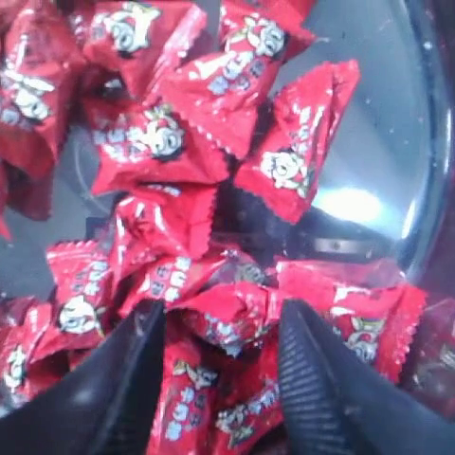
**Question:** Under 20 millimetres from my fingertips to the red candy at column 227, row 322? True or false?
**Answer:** True.

